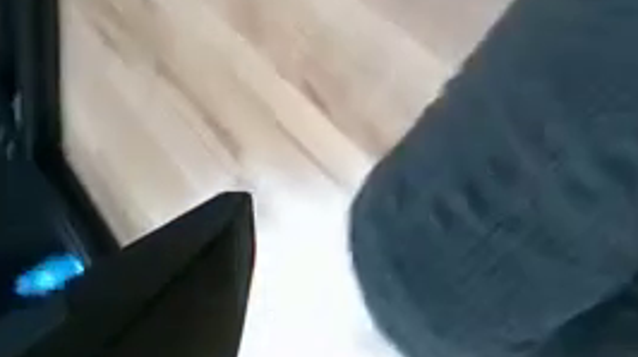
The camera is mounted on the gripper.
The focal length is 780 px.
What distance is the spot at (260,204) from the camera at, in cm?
29.4
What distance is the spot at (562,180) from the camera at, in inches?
3.7
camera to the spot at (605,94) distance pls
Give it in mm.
89
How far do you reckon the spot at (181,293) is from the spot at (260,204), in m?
0.215
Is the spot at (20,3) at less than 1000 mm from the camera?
Yep.
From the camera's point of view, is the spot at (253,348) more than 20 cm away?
Yep.
